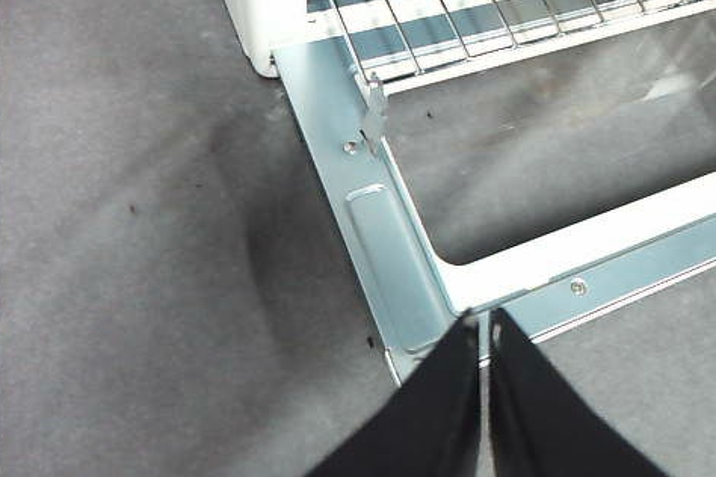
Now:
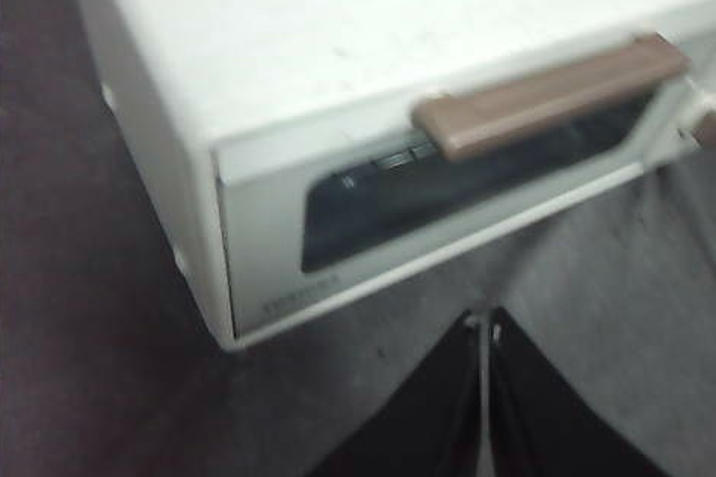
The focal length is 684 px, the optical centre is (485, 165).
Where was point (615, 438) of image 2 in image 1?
on the gripper
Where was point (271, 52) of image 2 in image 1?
out of view
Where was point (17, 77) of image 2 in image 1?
out of view
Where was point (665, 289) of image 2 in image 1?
out of view
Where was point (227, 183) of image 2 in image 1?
out of view
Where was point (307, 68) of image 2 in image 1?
out of view
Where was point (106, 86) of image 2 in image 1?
out of view
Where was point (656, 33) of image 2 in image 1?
out of view
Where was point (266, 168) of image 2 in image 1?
out of view
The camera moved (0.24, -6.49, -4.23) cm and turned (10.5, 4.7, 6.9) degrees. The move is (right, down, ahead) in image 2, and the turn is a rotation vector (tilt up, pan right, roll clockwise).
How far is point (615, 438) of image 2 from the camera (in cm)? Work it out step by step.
Match in image 1: it moves with the camera, so can't triangulate
Depth ≈ 7.7 cm
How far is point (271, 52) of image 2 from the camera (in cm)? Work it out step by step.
Match in image 1: out of view, so can't triangulate
Depth ≈ 24.7 cm
